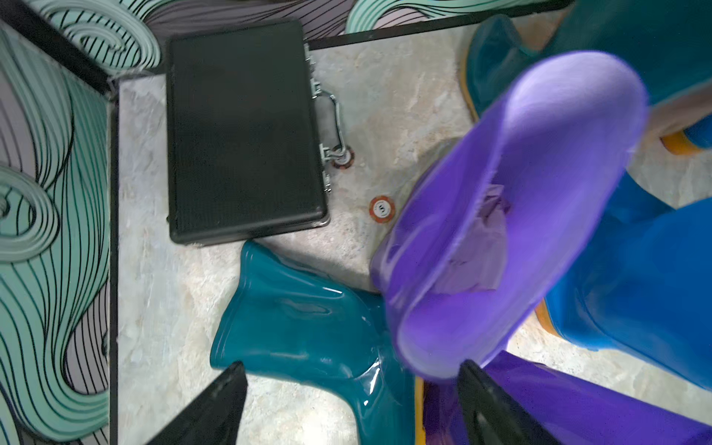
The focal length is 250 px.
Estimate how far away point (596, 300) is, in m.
0.27
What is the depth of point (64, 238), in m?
0.36
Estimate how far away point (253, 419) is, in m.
0.34
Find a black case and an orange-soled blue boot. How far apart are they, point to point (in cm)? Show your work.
Black case: at (246, 169), depth ~ 33.2 cm
Orange-soled blue boot: at (305, 329), depth ~ 32.3 cm
Offset in the image plane ~ 21.2 cm
Depth offset = 33.2 - 32.3 = 0.9 cm
Total distance = sqrt(offset in the image plane**2 + depth offset**2) = sqrt(21.2**2 + 0.9**2) = 21.2 cm
